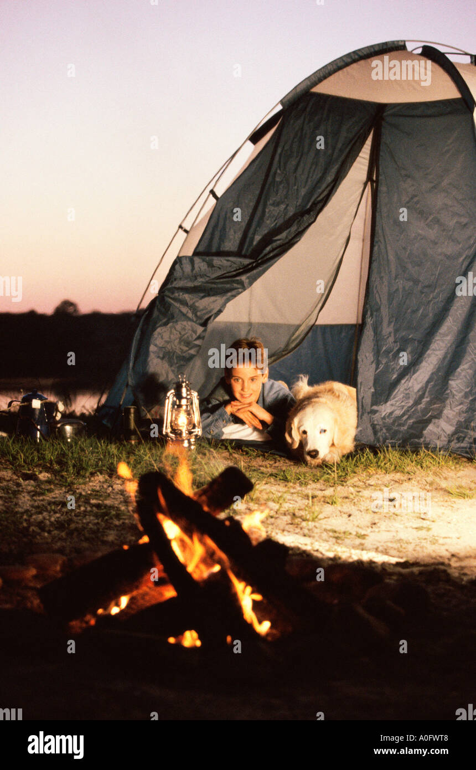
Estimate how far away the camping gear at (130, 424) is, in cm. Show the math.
Edges: (129, 406), (132, 443)
Actual span ≈ 32.5 cm
Span in pixels = √((132 - 129)² + (443 - 406)²) = 37 px
Focal length ≈ 590 px
Distance from the camera = focal length · actual span / span in pixels = 590 · 32.5 / 37 = 518.2 cm
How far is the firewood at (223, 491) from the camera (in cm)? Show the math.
Edges: (202, 507), (245, 475)
Actual span ≈ 22.1 cm
Span in pixels = √((245 - 202)² + (507 - 475)²) = 54 px
Distance from the camera = focal length · actual span / span in pixels = 590 · 22.1 / 54 = 241.5 cm
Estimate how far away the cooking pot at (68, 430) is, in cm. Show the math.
Edges: (55, 430), (86, 430)
Actual span ≈ 27.2 cm
Span in pixels = 86 - 55 = 31 px
Distance from the camera = focal length · actual span / span in pixels = 590 · 27.2 / 31 = 517.7 cm
